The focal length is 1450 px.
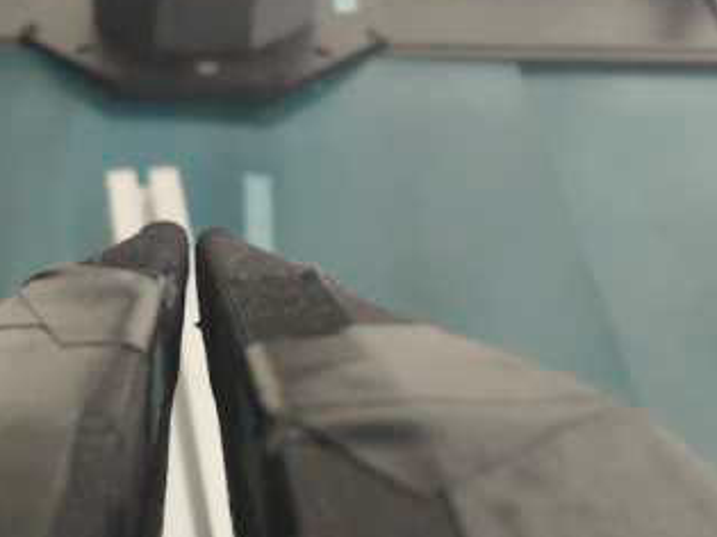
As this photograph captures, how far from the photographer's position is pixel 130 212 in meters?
0.717

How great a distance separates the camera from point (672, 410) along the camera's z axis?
2.086 feet

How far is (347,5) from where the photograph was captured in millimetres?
916

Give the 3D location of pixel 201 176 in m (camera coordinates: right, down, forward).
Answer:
(-0.083, -0.049, 0.764)

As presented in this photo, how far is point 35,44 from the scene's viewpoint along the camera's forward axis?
847 millimetres

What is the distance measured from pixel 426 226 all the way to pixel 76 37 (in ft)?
0.840

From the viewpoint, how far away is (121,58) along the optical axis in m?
0.832

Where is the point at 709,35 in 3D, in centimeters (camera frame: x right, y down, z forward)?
(22.9, -15.3, 96.7)

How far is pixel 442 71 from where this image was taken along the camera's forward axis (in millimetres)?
878

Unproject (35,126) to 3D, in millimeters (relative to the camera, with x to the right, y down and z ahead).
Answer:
(-179, -79, 791)

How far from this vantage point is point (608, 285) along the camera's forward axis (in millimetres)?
710

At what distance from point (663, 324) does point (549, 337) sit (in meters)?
0.057

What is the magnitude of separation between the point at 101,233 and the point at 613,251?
0.255m

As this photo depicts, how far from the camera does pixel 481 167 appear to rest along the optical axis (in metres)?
0.791

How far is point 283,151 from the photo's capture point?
31.13 inches

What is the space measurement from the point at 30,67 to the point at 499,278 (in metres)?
0.321

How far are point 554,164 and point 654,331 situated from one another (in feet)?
0.493
